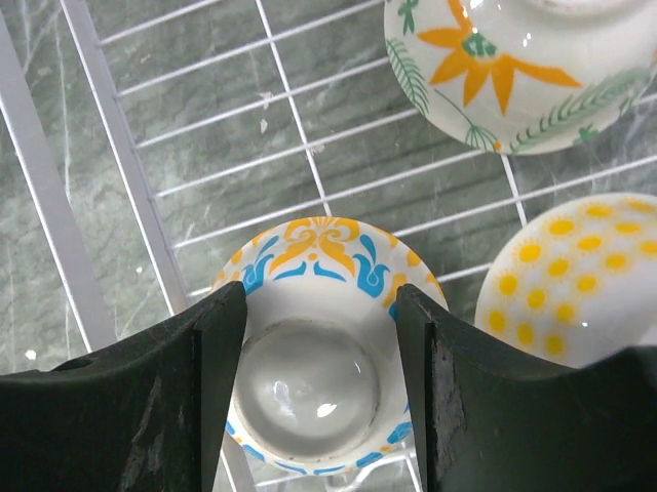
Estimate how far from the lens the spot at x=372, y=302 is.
146 millimeters
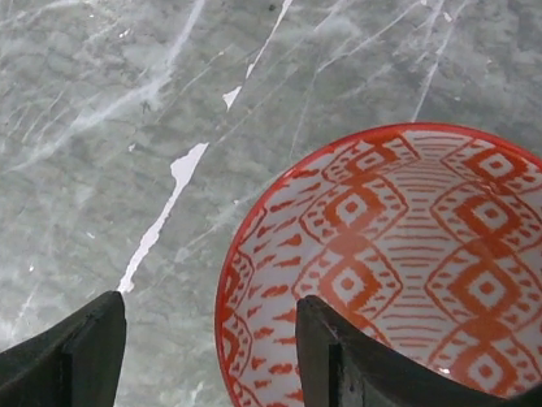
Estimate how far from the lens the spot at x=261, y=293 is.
169 millimeters
